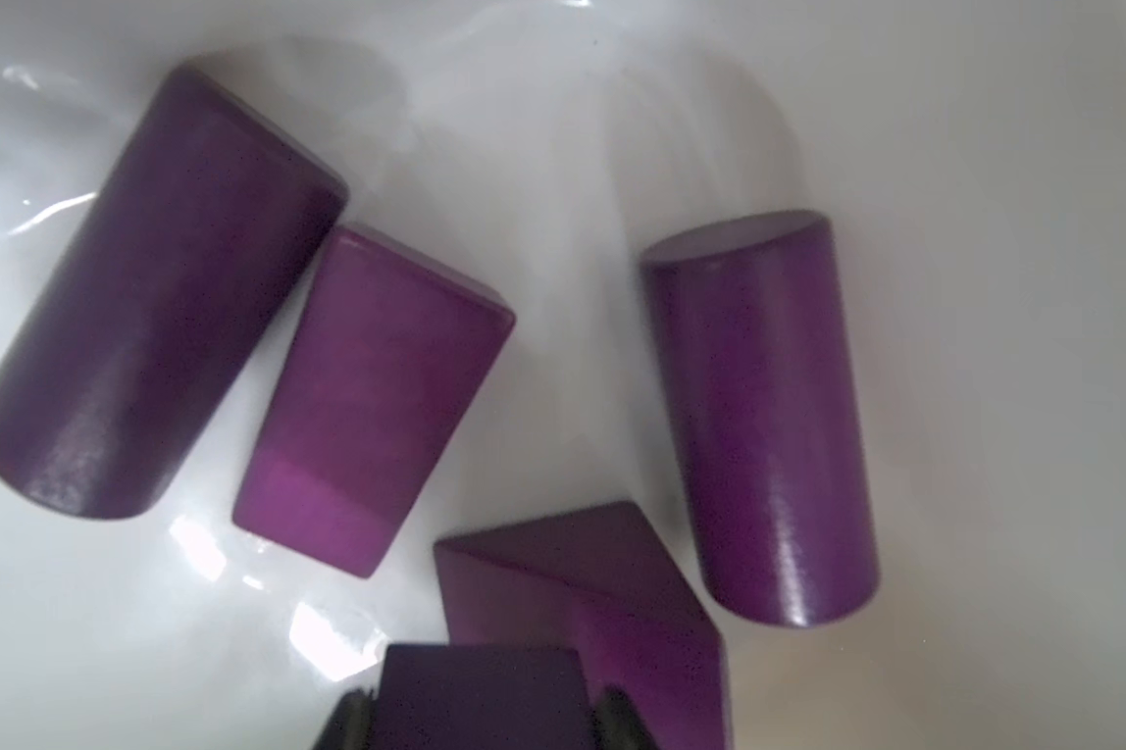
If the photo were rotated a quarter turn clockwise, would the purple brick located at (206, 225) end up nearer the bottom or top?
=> top
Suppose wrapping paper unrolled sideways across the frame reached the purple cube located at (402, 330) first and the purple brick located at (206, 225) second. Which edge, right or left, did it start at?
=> right
